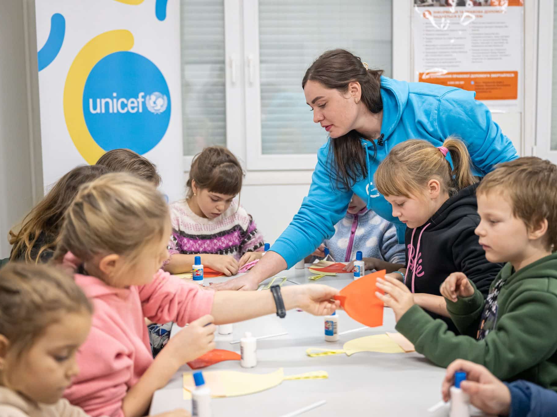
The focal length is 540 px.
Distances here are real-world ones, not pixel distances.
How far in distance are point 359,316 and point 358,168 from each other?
973 millimetres

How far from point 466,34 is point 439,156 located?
2580 mm

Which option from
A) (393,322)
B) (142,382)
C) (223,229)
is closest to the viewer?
(142,382)

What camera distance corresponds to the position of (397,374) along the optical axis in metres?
1.34

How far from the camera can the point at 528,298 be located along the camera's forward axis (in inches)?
47.1

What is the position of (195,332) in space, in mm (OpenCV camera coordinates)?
(-207, 309, 1360)

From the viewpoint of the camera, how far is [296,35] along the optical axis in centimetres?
409

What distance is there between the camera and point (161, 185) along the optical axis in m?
3.49

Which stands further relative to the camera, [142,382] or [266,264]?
[266,264]

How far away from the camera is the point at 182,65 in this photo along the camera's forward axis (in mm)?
4105

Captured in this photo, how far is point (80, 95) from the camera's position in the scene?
345 centimetres

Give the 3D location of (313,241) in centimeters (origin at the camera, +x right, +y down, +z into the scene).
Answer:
(16, 15, 244)

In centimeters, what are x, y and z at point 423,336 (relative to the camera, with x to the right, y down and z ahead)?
(35, 31, 132)

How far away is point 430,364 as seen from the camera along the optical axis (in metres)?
1.40

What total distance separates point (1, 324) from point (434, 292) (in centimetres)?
138

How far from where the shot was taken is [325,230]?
2489mm

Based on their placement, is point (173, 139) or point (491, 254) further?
point (173, 139)

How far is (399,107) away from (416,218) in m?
0.64

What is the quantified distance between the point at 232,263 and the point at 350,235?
78cm

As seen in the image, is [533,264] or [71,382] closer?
[71,382]

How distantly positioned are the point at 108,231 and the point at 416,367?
0.83 m

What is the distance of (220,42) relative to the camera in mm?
4077

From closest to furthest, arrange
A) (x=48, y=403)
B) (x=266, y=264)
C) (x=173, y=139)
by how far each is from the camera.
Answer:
(x=48, y=403) → (x=266, y=264) → (x=173, y=139)
